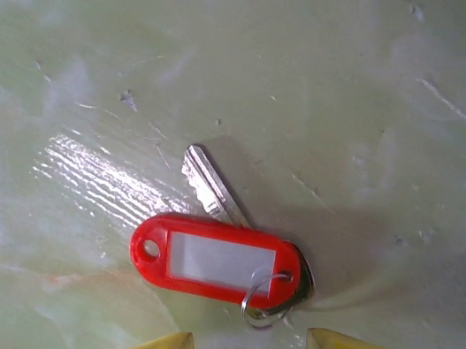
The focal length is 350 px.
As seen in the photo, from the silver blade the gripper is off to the right.
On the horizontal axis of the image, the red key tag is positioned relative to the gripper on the left.
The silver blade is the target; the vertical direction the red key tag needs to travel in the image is up.
